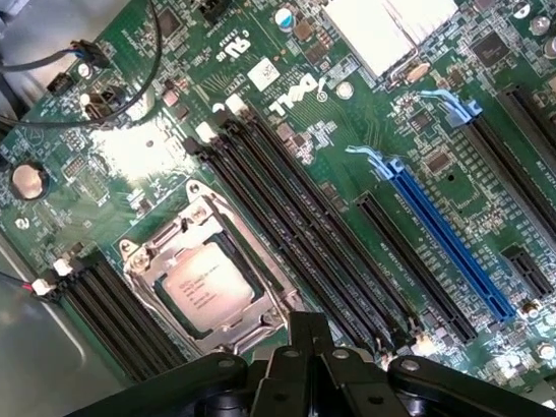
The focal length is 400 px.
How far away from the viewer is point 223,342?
0.733ft

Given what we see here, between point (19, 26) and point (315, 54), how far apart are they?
7.13 inches

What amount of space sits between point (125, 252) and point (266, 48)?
0.138 m

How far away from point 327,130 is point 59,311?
0.195 metres

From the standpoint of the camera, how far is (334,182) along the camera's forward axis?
0.205m

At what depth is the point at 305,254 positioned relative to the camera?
0.209 metres

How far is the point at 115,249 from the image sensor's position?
0.234 metres

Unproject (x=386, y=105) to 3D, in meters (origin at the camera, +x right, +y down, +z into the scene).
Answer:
(0.053, -0.050, 0.194)

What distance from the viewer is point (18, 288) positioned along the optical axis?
23.4cm

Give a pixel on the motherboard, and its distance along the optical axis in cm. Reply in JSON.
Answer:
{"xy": [438, 138], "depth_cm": 19.3}

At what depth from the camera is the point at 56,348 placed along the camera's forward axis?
9.01 inches

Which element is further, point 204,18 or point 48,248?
point 48,248

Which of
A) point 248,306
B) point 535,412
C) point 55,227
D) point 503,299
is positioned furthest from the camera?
point 55,227

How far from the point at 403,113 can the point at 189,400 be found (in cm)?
15.9

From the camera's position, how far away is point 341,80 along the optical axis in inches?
7.72

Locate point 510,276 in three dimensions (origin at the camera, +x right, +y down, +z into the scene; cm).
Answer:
(11.5, 3.4, 19.7)

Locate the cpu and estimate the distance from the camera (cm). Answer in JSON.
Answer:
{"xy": [209, 289], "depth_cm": 21.8}

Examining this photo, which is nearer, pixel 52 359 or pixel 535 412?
pixel 535 412

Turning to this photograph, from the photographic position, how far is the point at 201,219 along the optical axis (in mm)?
213
